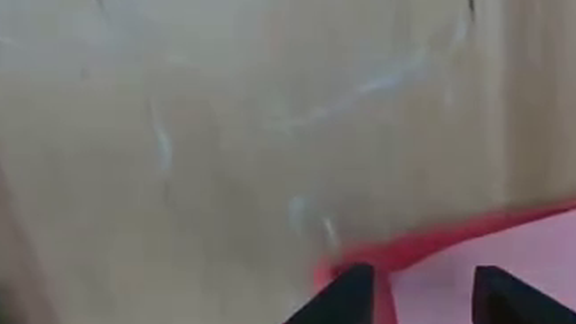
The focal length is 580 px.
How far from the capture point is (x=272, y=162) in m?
0.11

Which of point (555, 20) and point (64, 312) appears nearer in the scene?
point (555, 20)

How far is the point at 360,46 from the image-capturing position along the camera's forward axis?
0.336ft

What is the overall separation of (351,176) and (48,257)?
6.0 centimetres

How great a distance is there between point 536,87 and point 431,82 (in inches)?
0.78

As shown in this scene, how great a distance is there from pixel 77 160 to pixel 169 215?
0.74 inches

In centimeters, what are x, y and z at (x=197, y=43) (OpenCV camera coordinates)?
(-1.5, -2.0, 10.4)

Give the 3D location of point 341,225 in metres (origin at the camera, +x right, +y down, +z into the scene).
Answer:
(0.011, 0.013, 0.112)

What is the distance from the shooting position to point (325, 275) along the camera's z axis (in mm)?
115

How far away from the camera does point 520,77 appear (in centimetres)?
10.2

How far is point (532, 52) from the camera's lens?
0.10 meters

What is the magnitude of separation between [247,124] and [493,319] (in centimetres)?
5.5

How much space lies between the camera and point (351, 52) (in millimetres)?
103

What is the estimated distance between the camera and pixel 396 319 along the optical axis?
11.6cm

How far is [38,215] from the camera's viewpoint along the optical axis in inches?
4.50

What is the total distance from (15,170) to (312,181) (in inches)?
2.12

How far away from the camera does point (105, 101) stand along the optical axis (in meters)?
0.11

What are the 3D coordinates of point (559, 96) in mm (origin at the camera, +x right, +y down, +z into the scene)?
(51, -13, 102)

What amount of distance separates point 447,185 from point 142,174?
5.7cm
